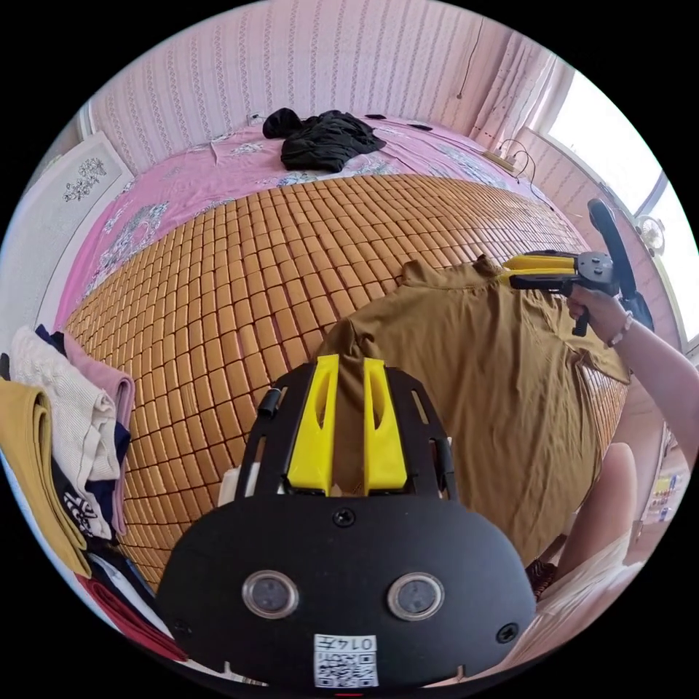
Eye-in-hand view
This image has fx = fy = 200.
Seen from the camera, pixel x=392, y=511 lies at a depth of 5 cm.
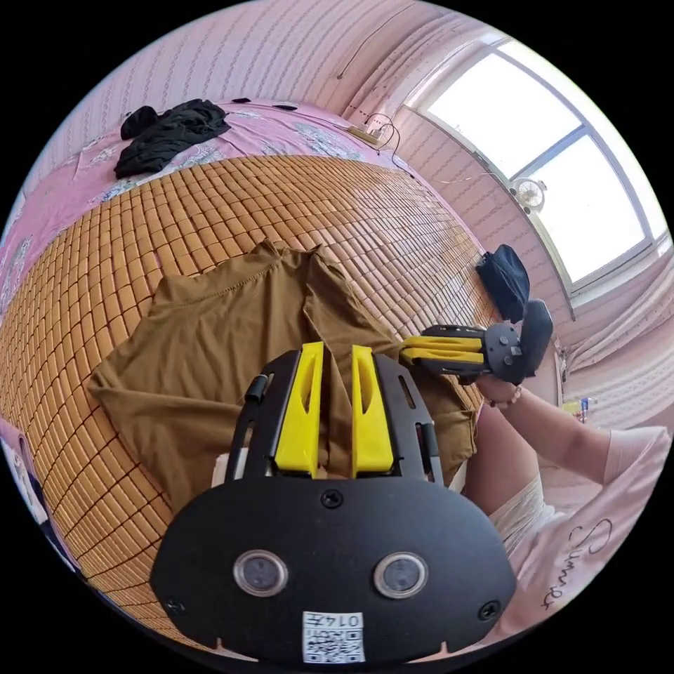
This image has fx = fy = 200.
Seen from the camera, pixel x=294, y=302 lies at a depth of 25 cm.
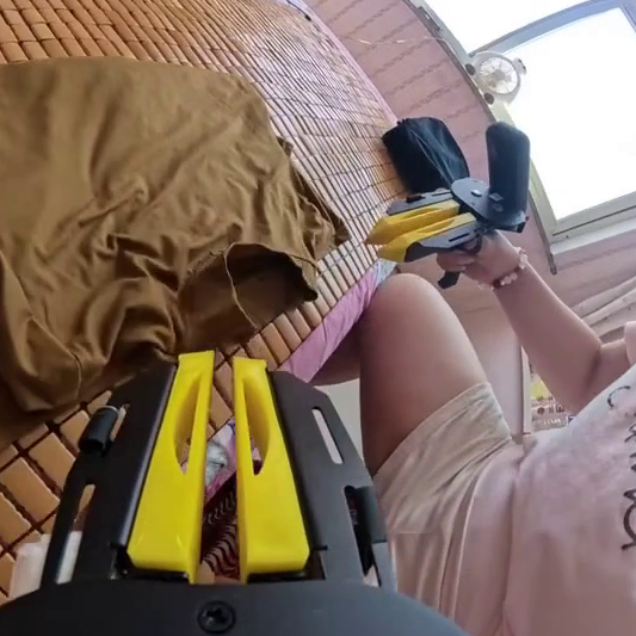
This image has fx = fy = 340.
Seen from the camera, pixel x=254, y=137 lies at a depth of 39 cm.
